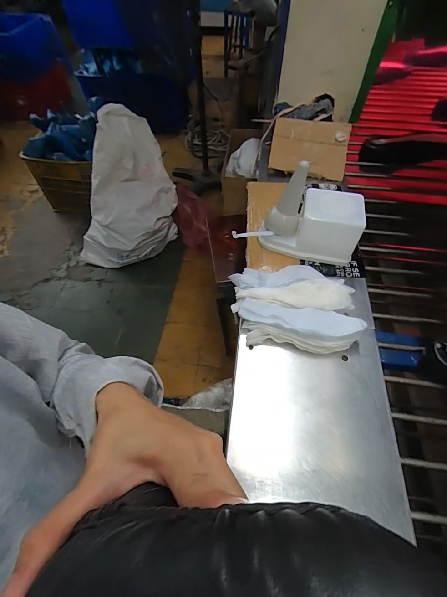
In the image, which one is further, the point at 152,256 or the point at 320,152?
the point at 152,256

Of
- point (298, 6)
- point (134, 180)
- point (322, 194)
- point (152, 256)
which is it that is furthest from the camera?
point (152, 256)

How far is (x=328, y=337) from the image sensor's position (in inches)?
17.74

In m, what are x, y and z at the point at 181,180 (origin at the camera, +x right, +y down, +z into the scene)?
(-0.316, -0.882, 2.095)

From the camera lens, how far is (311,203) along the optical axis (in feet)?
1.728

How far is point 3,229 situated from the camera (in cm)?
185.5

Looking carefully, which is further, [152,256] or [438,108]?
[152,256]

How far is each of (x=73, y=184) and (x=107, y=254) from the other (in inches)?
21.31

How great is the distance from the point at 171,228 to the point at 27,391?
151.7cm

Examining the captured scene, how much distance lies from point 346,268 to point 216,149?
2.090 m

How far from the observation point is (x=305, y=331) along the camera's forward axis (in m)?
0.457

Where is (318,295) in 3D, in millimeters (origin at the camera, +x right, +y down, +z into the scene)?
(168, -4, 493)

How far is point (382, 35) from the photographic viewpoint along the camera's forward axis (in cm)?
75.6

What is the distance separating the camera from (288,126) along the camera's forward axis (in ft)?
2.595

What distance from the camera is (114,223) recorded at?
1437 millimetres

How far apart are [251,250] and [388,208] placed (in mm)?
425

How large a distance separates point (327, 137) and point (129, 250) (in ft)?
3.606

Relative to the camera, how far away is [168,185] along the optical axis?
58.55 inches

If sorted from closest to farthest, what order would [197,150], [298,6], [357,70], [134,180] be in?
[298,6] < [357,70] < [134,180] < [197,150]

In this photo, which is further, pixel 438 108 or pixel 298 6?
pixel 438 108

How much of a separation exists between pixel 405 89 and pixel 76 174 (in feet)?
5.565

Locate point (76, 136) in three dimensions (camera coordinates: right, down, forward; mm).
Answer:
(-822, -901, 1559)

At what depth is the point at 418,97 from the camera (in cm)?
113.7
